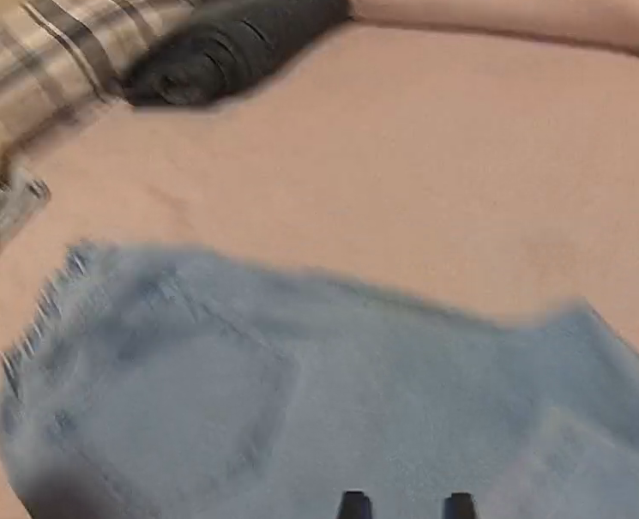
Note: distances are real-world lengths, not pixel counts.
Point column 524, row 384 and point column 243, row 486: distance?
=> 11.9 centimetres or so.
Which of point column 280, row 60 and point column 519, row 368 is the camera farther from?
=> I'd go with point column 280, row 60.
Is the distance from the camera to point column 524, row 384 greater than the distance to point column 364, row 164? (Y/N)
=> N
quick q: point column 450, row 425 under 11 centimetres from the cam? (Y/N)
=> N
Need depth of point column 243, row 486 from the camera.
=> It's about 19.6 centimetres away.
